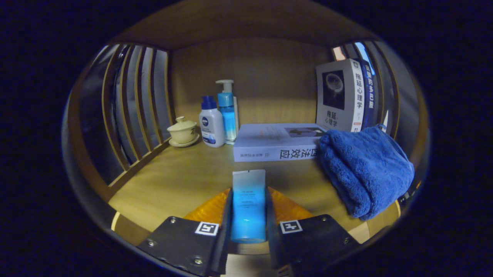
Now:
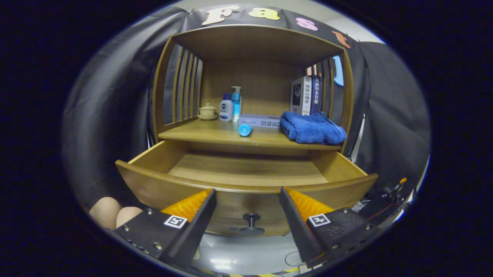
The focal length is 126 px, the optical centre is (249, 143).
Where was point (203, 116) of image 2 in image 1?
[176, 142]
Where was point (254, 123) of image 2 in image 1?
[266, 156]
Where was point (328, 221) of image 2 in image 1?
on the gripper
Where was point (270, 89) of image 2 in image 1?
[283, 79]
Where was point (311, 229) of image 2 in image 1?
on the gripper
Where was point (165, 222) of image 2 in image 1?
on the gripper
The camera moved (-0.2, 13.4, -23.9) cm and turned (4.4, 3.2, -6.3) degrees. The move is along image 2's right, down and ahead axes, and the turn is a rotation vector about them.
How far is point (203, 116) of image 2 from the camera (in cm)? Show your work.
In image 1: (176, 142)
Lens distortion: too large to triangulate
Estimated depth: about 52.1 cm
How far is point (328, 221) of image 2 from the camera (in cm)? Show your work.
In image 1: it moves with the camera, so can't triangulate
Estimated depth: about 6.0 cm
